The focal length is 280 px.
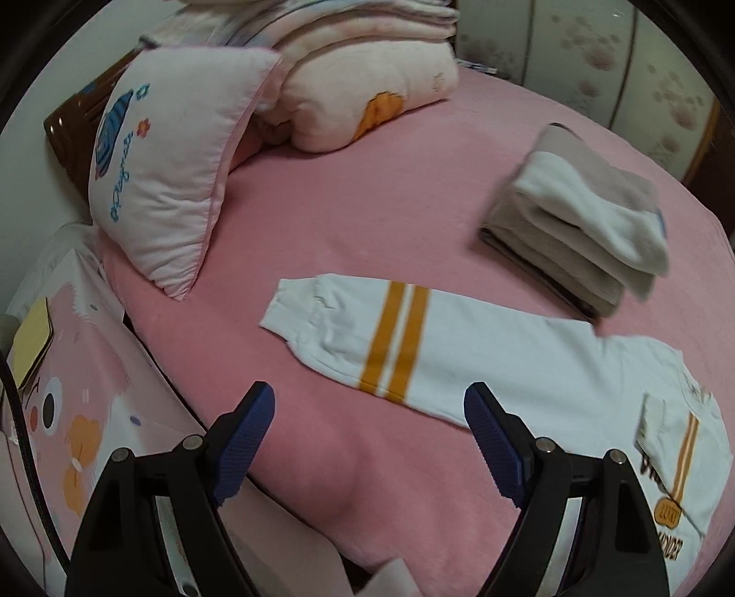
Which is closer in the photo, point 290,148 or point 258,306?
point 258,306

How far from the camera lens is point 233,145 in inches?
11.34

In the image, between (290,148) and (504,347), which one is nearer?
(504,347)

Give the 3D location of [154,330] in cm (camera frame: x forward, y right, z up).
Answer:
(31.4, -29.6, -2.5)

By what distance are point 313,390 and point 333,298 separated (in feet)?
0.35

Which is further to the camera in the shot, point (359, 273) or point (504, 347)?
point (359, 273)

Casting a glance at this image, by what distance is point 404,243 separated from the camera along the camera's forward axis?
0.36 meters

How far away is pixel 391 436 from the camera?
0.811ft

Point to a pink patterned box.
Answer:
(69, 436)

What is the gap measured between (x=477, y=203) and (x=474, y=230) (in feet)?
0.23

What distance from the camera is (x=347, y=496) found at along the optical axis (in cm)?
22.1

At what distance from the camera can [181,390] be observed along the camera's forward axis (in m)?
0.28

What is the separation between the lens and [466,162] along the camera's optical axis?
47.3cm

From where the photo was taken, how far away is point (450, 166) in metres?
0.46

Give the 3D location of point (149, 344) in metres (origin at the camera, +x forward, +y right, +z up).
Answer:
(0.306, -0.298, -0.043)

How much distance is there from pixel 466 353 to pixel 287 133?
21.02 inches

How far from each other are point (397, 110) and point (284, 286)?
50.8 cm

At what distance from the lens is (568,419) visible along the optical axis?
23.7 cm
